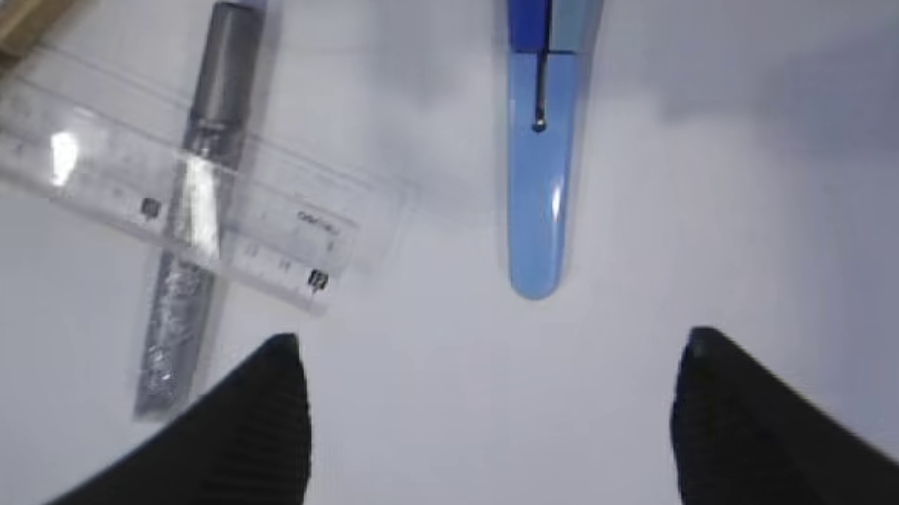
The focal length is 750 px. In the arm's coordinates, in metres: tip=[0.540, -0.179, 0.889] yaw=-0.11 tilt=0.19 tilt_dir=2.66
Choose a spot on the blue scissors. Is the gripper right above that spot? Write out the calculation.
Blue scissors: pixel (546, 83)
Spot straight below the gripper: (538, 177)
Offset right in the image ≈ 0.001 m
Offset up in the image ≈ 0.025 m
Image right, in the arm's axes = (cos(yaw), sin(yaw)) = (cos(-0.11), sin(-0.11)) = (0.994, -0.110)
Image up, in the arm's axes = (-sin(yaw), cos(yaw)) = (0.110, 0.994)
Move = offset right · image right + offset up · image up = 0.001 · (0.994, -0.110) + 0.025 · (0.110, 0.994) = (0.004, 0.025) m
New position = tip + move = (0.540, -0.179) + (0.004, 0.025) = (0.544, -0.154) m
Distance to move = √(0.004² + 0.025²) = 0.025 m
Lined up (within 0.02 m)? 0.025 ≥ 0.02, so no
